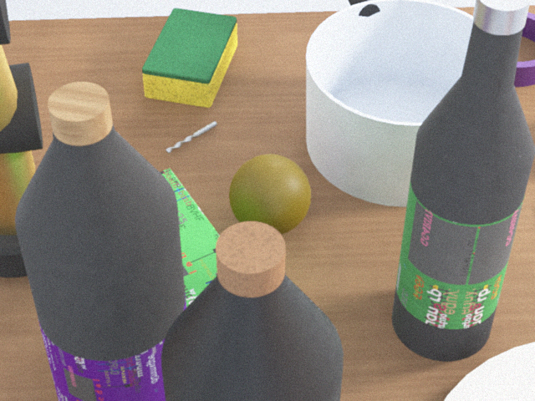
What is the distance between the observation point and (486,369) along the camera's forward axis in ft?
2.498

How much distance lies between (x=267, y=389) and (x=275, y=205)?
1.204ft

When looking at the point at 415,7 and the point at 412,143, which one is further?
the point at 415,7

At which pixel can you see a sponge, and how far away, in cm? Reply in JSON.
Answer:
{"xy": [190, 58], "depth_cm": 98.9}

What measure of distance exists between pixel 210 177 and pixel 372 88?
0.617ft

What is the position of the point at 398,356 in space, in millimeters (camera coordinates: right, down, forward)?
(98, 117, 797)

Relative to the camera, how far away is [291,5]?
2.579 meters

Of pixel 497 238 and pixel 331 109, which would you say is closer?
pixel 497 238

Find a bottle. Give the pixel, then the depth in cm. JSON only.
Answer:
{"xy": [466, 195], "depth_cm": 66.8}

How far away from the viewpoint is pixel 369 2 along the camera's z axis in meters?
0.949

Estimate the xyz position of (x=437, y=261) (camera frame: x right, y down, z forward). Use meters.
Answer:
(0.115, 0.041, 0.719)

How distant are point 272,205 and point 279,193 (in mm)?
11

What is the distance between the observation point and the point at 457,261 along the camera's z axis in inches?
28.07

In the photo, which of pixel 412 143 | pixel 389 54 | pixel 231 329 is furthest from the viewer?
pixel 389 54

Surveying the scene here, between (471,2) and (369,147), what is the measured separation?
182.8 centimetres

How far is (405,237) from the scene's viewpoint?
29.21 inches

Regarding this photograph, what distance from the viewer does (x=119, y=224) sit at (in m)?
0.547

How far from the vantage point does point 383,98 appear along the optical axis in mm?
996

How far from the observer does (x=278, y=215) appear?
2.755 feet
